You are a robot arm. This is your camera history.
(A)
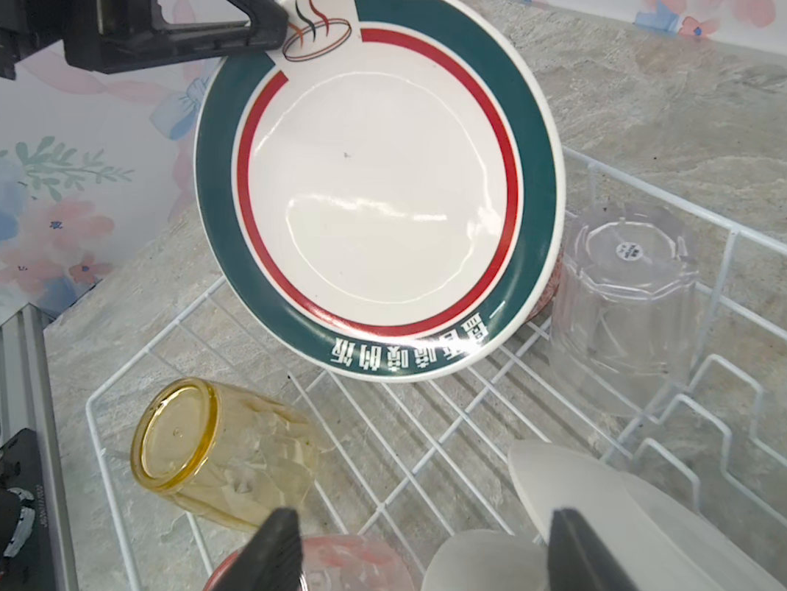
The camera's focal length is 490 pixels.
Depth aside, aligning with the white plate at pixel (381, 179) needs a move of 1.8cm left and 0.9cm up.
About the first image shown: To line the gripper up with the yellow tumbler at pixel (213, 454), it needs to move 11.6cm left.
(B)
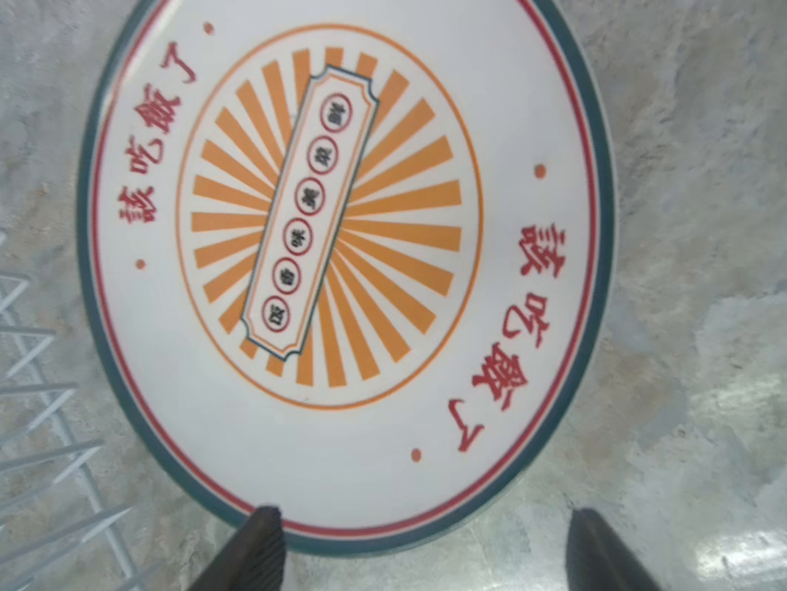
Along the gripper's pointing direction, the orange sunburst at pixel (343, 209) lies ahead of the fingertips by 8.4cm.
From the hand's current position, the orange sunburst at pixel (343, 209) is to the left.
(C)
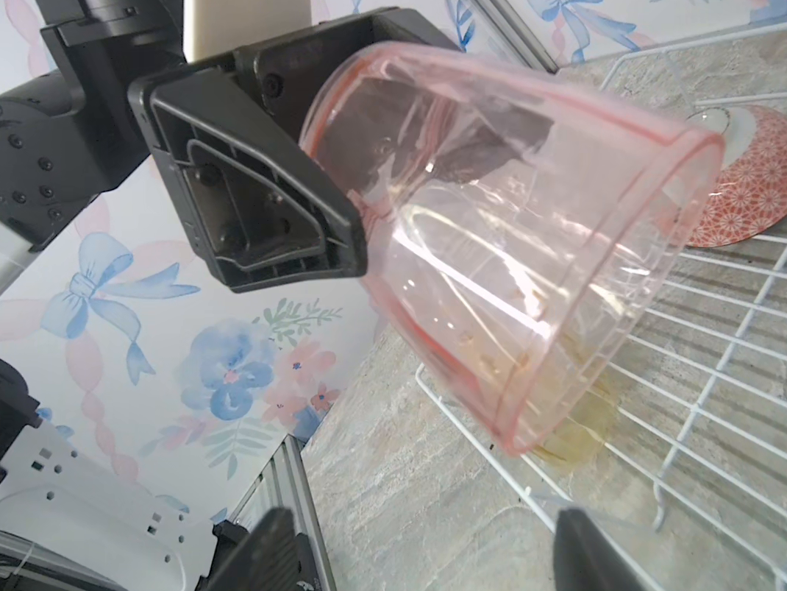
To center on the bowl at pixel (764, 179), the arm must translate right.
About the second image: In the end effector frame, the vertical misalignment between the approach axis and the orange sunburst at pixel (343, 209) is 2.9cm up.
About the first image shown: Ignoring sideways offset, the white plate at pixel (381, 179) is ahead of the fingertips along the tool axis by 17.0cm.
